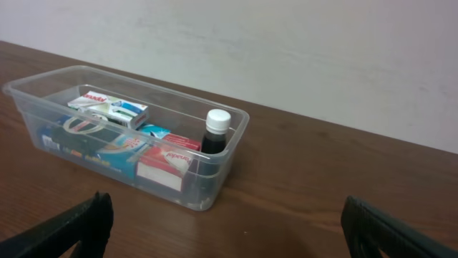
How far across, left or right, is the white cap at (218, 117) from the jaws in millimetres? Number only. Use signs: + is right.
-11
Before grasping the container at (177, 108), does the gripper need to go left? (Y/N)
Y
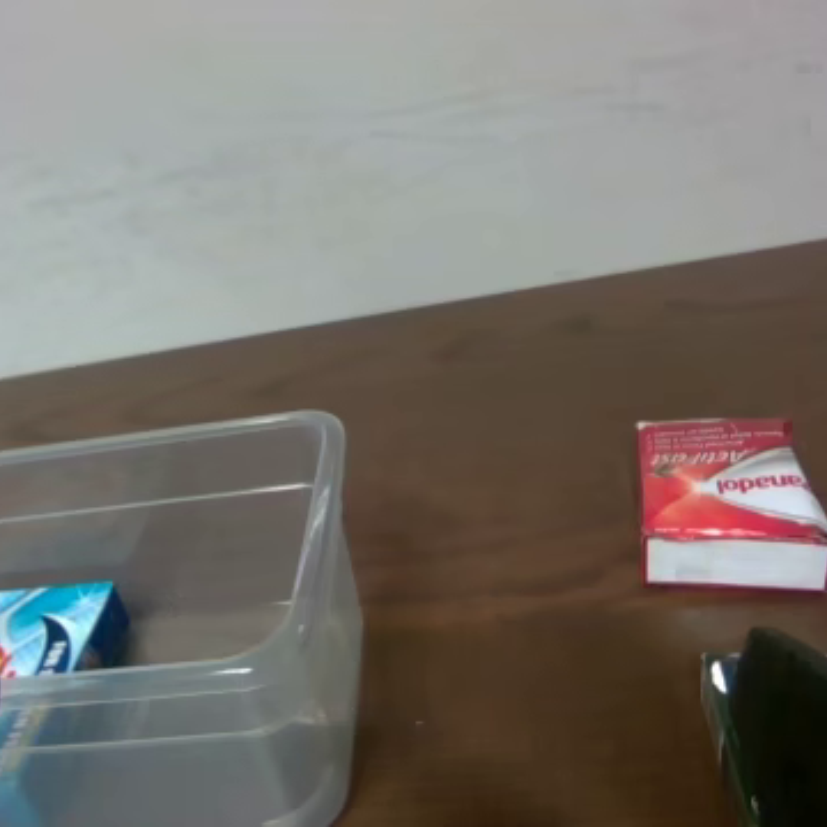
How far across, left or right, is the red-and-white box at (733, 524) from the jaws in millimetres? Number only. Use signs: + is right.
+146
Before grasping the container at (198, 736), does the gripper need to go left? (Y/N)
Y
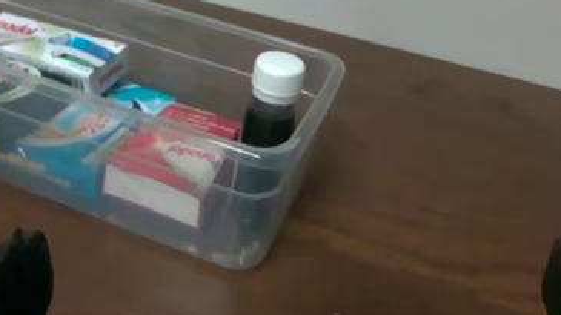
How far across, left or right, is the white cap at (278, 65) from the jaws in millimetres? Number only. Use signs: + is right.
-11
